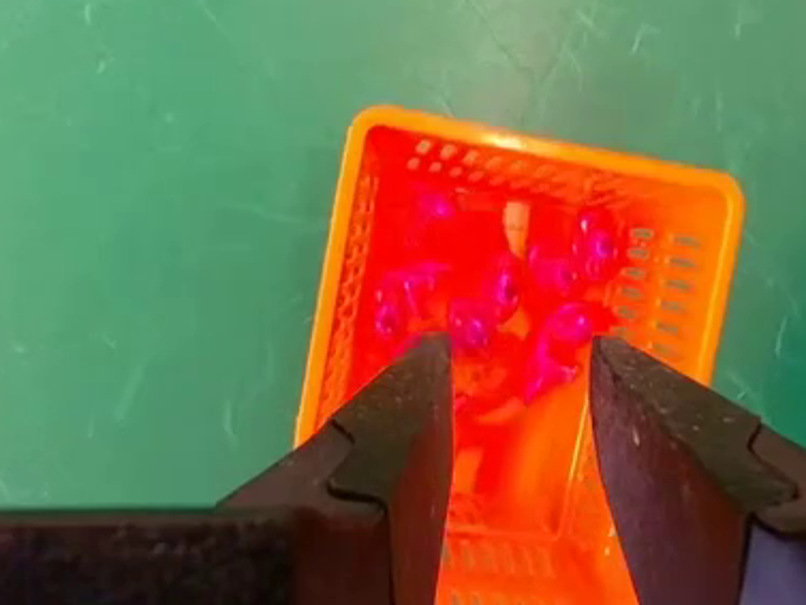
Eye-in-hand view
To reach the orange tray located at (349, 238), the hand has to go left.
